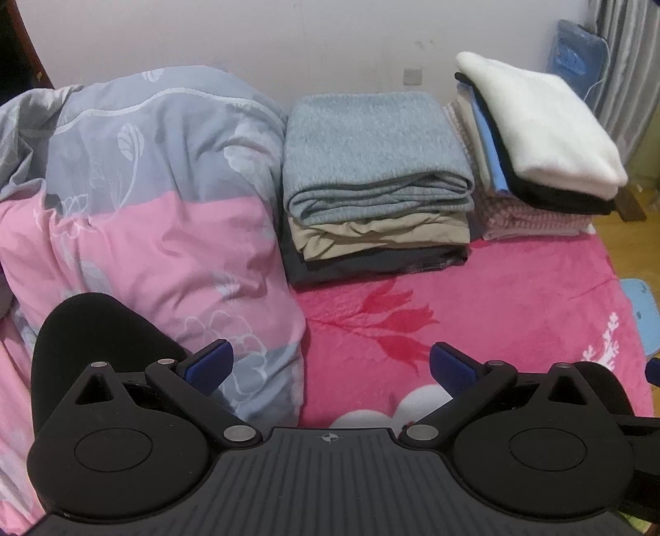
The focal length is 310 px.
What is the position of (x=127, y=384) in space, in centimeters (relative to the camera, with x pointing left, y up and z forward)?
(6.3, -3.4, 7.7)

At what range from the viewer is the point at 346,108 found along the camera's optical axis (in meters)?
0.452

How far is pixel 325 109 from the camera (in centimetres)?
45.2

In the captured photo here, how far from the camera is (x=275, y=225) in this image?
419 millimetres

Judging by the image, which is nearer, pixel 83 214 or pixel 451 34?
pixel 83 214

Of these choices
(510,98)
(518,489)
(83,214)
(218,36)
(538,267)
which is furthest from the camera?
(218,36)

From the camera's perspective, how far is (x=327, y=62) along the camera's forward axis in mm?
1028

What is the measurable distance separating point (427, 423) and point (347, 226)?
35.3 cm

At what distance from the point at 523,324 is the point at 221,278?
42.9 cm

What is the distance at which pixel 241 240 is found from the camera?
0.359m

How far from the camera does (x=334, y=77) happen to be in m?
1.089

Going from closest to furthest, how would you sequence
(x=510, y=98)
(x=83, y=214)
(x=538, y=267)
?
(x=83, y=214), (x=510, y=98), (x=538, y=267)

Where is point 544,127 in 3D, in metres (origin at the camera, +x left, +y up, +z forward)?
(-0.295, 0.205, 0.320)

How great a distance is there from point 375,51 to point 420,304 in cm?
106.3

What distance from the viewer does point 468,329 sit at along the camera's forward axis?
42.7 centimetres

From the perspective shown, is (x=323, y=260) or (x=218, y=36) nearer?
(x=323, y=260)

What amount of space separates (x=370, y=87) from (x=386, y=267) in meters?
1.034

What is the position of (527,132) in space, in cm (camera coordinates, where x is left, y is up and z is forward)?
(-26.3, 19.2, 32.5)

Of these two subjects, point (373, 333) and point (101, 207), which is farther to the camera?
point (373, 333)

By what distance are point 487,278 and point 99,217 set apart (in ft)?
1.824

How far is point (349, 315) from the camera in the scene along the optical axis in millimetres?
462

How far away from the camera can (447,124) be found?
0.411 meters

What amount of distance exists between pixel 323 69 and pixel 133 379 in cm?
130.0
